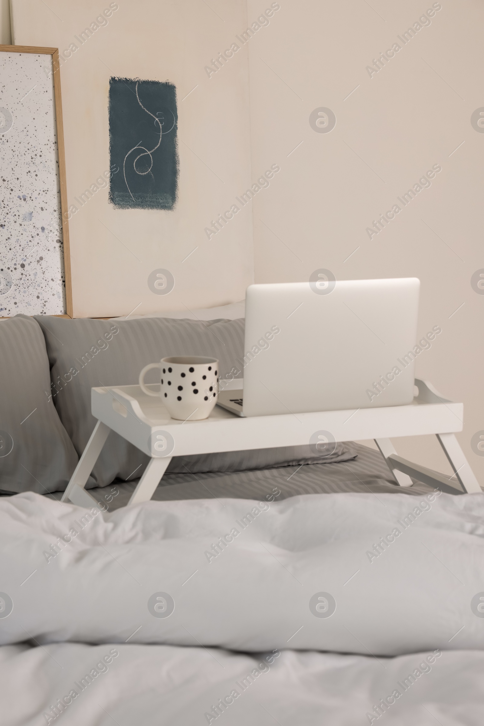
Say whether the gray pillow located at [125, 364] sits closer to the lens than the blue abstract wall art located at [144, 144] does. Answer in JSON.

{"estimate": true}

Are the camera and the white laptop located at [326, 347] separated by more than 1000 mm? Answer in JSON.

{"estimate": true}

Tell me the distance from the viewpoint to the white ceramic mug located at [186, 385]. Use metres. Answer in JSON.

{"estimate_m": 1.567}

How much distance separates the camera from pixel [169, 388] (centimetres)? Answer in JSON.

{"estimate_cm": 158.1}

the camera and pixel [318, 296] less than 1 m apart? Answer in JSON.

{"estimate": false}

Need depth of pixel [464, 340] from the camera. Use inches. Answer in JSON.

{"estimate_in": 106.9}

